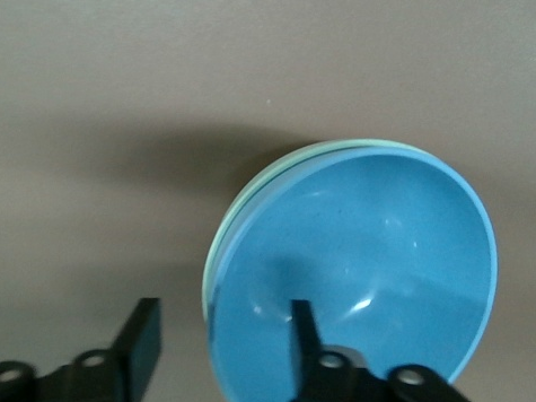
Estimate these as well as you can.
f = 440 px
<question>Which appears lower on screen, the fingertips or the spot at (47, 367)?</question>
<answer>The spot at (47, 367).</answer>
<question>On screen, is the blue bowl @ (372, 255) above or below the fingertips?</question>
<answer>Above.</answer>
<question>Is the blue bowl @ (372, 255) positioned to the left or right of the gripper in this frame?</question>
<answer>Right.</answer>
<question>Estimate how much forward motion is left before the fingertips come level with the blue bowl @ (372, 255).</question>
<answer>Approximately 1.9 in.</answer>
